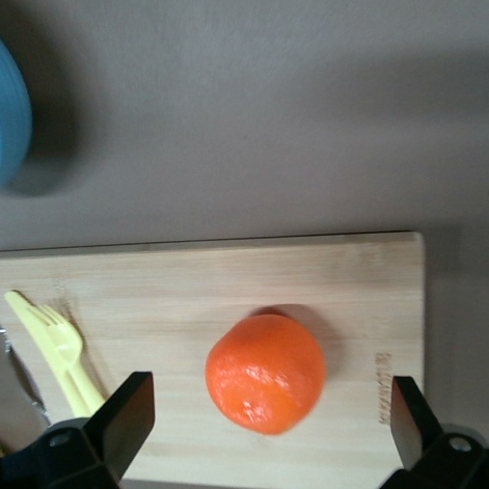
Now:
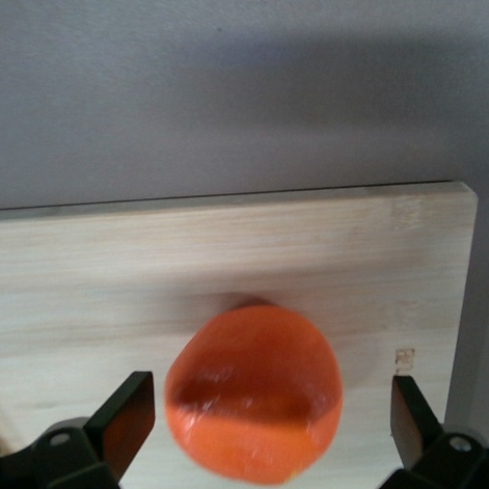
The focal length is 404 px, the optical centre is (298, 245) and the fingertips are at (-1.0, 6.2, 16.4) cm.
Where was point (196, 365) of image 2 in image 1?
[224, 351]
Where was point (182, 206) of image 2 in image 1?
[222, 246]
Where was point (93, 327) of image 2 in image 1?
[167, 323]
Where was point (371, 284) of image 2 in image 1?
[351, 304]
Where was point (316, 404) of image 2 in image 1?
[297, 381]
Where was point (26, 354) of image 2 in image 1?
[126, 338]
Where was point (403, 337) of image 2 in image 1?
[380, 344]
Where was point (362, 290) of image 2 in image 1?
[345, 307]
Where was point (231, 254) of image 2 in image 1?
[252, 279]
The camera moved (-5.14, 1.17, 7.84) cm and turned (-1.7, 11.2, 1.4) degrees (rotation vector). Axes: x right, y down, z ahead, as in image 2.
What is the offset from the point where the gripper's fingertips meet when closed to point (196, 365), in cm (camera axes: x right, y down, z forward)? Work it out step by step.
Same point in image 1: (224, 351)
Lens distortion: small
With the camera's turn undone = (224, 351) rotated by (1.7, -11.2, -1.4) degrees = (142, 347)
Shift in x = 142 − 196 = -54 px
Pixels from centre = 142 − 298 = -156 px
Depth = (focal length × move right − pixels from centre × move ahead) / shift = (404 × (-5.14) − (-156) × 7.84) / (-54) = (-2076.56 − (-1223.04)) / (-54) = -853.52 / (-54) = 15.8 cm
Right of the camera = (x − centre x) × depth / focal length = (196 − 298) × 15.8 / 404 = -4.0 cm
Down from the camera = (y − centre y) × depth / focal length = (365 − 245) × 15.8 / 404 = 4.7 cm
From the fingertips = (right, down, depth) − fingertips = (-4.0, 4.7, 15.8) − (-1.0, 6.2, 16.4) = (-3.0, -1.5, -0.6) cm
Between the fingers? maybe
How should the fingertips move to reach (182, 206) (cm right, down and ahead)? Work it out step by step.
Same point in image 1: (222, 246)
Lens distortion: small
With the camera's turn undone = (222, 246) rotated by (1.7, -11.2, -1.4) degrees = (136, 237)
Shift in x = 136 − 182 = -46 px
Pixels from centre = 136 − 298 = -162 px
Depth = (focal length × move right − pixels from centre × move ahead) / shift = (404 × (-5.14) − (-162) × 7.84) / (-46) = (-2076.56 − (-1270.08)) / (-46) = -806.48 / (-46) = 17.5 cm
Right of the camera = (x − centre x) × depth / focal length = (182 − 298) × 17.5 / 404 = -5.0 cm
Down from the camera = (y − centre y) × depth / focal length = (206 − 245) × 17.5 / 404 = -1.7 cm
From the fingertips = (right, down, depth) − fingertips = (-5.0, -1.7, 17.5) − (-1.0, 6.2, 16.4) = (-4.0, -7.9, 1.1) cm
Between the fingers? no
